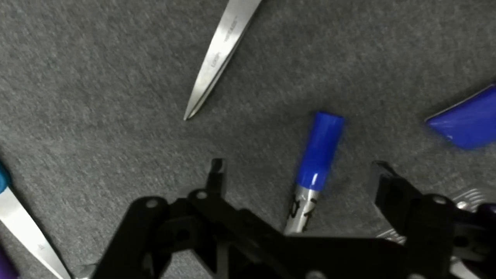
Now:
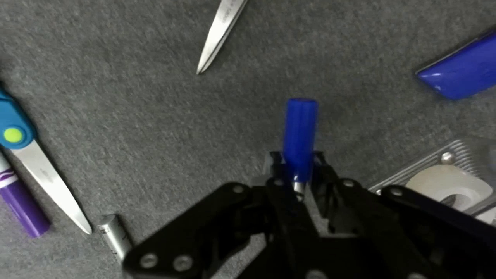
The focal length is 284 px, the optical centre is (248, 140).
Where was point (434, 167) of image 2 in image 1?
hidden
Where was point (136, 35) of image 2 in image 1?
[118, 78]
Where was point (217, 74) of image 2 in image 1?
[206, 120]
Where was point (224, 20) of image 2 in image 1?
[213, 64]
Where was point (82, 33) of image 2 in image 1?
[60, 75]
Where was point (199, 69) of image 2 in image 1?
[186, 115]
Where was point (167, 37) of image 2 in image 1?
[151, 80]
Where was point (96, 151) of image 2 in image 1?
[76, 197]
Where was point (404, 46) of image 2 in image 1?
[410, 90]
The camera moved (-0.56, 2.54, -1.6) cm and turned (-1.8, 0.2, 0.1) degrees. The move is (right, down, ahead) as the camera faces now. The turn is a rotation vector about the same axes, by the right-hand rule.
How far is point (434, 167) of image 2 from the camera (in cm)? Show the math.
Match in image 1: hidden, so can't triangulate
Depth ~ 20.6 cm
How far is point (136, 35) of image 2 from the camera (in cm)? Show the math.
Match in image 1: (118, 78)
Lens distortion: small
Without the rotation = (118, 78) rotated by (1.8, -0.2, -0.1) degrees = (116, 69)
Shift in y = 69 - 35 = 34 px
Pixels from centre = 69 - 140 = -71 px
Depth = (focal length * move down - pixels from centre * move ahead) / shift = (284 * 2.54 - (-71) * (-1.6)) / 34 = (721.36 - 113.6) / 34 = 607.76 / 34 = 17.9 cm
